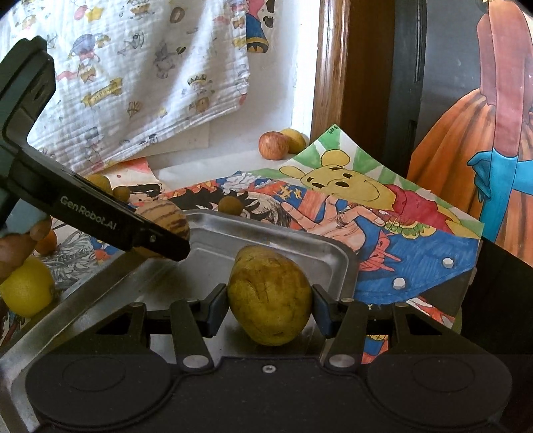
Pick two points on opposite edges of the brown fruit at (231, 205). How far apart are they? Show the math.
Actual size ≈ 3.0 cm
Edges: (219, 202), (243, 208)
Size in the image = √((243 − 219)² + (208 − 202)²) = 25 px
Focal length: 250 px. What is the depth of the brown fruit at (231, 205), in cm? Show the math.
Depth = focal length × actual size / size in the image = 250 × 3.0 / 25 = 30.0 cm
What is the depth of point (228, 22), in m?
0.341
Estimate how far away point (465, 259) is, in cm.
16.9
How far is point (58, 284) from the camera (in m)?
0.170
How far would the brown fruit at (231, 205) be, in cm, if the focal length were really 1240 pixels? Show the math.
Depth = focal length × actual size / size in the image = 1240 × 3.0 / 25 = 148.8 cm
